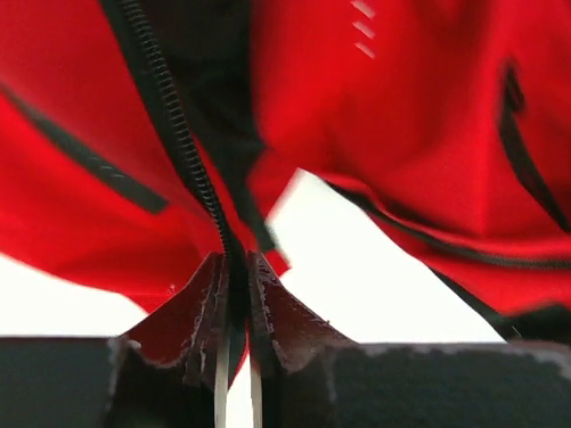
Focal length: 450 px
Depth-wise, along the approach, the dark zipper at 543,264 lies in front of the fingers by 3.0 centimetres.
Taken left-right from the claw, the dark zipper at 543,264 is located 13.9 centimetres right.
